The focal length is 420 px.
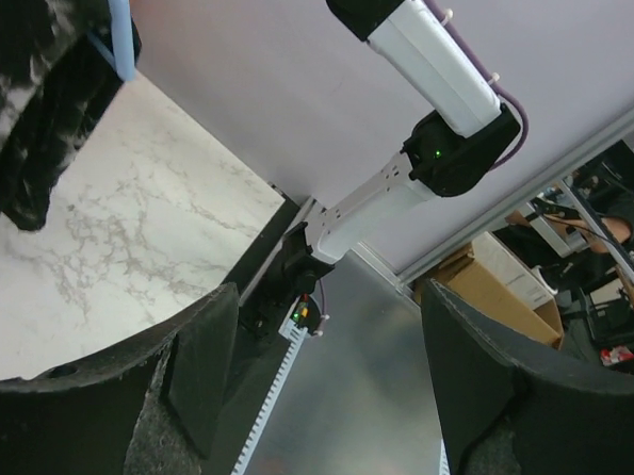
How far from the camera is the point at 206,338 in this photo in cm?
11.1

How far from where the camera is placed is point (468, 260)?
34.27 inches

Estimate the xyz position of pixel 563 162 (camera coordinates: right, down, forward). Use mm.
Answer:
(450, -137, 741)

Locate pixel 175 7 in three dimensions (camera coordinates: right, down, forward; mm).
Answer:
(-271, -439, 799)

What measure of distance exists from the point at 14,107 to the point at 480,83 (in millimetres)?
387

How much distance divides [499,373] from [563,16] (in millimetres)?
764

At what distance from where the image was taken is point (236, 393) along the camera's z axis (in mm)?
580

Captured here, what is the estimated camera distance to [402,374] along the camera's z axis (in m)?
0.81

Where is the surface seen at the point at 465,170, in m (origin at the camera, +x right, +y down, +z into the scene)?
(0.174, -0.078, 0.484)

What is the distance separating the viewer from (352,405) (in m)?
0.69

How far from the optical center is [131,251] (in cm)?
60.9

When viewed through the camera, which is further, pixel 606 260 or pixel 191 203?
pixel 606 260

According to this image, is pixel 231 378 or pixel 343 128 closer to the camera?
pixel 231 378

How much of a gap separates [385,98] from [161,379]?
2.546 ft

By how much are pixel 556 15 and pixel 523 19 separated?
4.8 cm

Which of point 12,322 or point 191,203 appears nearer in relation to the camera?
point 12,322

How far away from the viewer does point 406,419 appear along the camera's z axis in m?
0.75

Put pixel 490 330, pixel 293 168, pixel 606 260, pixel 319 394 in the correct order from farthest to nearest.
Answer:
pixel 606 260 > pixel 293 168 > pixel 319 394 > pixel 490 330

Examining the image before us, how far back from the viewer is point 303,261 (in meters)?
0.62

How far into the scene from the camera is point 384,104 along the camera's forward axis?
793 millimetres

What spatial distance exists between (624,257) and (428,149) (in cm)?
64.4

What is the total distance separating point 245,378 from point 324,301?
0.779 feet

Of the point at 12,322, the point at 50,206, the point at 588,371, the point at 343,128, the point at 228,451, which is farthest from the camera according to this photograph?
the point at 343,128
